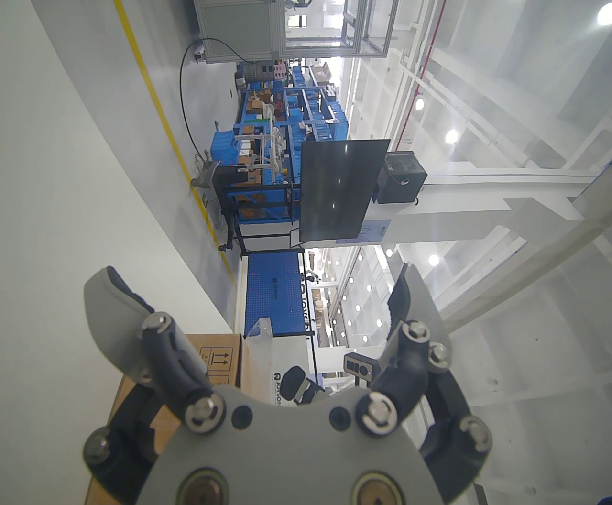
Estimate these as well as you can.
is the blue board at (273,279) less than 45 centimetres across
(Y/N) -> N
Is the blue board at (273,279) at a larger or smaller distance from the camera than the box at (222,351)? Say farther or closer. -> Farther
